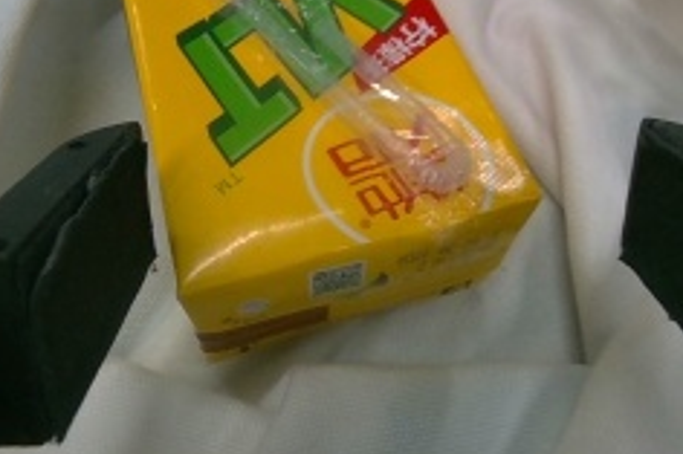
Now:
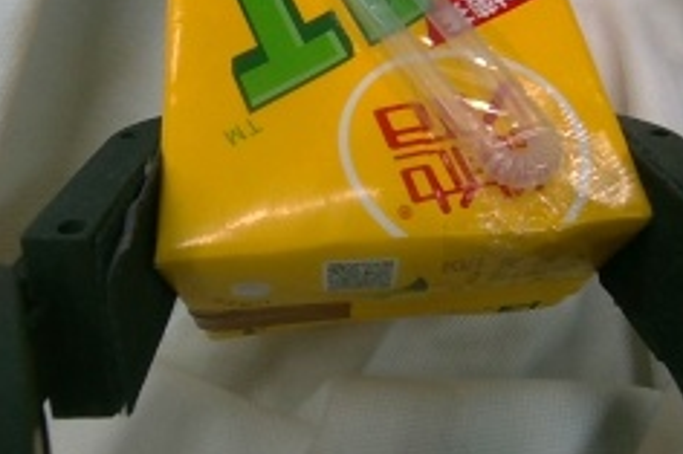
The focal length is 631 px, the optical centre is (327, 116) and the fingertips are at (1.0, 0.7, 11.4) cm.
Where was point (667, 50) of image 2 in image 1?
[594, 69]
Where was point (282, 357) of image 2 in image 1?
[267, 363]
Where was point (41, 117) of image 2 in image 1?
[22, 147]
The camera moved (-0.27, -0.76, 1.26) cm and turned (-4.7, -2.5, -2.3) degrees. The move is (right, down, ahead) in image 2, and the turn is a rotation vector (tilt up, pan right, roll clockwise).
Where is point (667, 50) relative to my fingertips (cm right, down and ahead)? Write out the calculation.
Match in image 1: (594, 69)
Lens distortion: small
With the camera's turn undone = (594, 69) rotated by (4.7, 2.5, 2.3) degrees = (632, 27)
Shift in x = 632 - 667 = -35 px
Pixels from centre = 632 - 327 = 305 px
Depth = (focal length * move right - pixels from centre * move ahead) / shift = (631 * (-0.27) - 305 * 1.26) / (-35) = (-170.37 - 384.3) / (-35) = -554.67 / (-35) = 15.8 cm
Right of the camera = (x - centre x) * depth / focal length = (667 - 327) * 15.8 / 631 = 8.5 cm
Down from the camera = (y - centre y) * depth / focal length = (50 - 116) * 15.8 / 631 = -1.7 cm
Offset = (right, down, depth) - fingertips = (8.5, -1.7, 15.8) - (1.0, 0.7, 11.4) = (7.5, -2.4, 4.4) cm
Would the fingertips close on that exact spot? no
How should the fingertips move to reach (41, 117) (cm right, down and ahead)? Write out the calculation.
Match in image 1: (22, 147)
Lens distortion: small
With the camera's turn undone = (22, 147) rotated by (4.7, 2.5, 2.3) degrees = (55, 84)
Shift in y = 84 - 117 = -33 px
Pixels from centre = 84 - 116 = -32 px
Depth = (focal length * move down - pixels from centre * move ahead) / shift = (631 * (-0.76) - (-32) * 1.26) / (-33) = (-479.56 - (-40.32)) / (-33) = -439.24 / (-33) = 13.3 cm
Right of the camera = (x - centre x) * depth / focal length = (41 - 327) * 13.3 / 631 = -6.0 cm
Down from the camera = (y - centre y) * depth / focal length = (117 - 116) * 13.3 / 631 = 0.0 cm
Offset = (right, down, depth) - fingertips = (-6.0, 0.0, 13.3) - (1.0, 0.7, 11.4) = (-7.0, -0.7, 1.9) cm
Would the fingertips close on that exact spot? no
